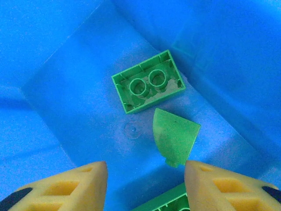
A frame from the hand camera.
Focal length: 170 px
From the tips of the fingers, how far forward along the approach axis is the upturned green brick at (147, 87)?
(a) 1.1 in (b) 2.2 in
b
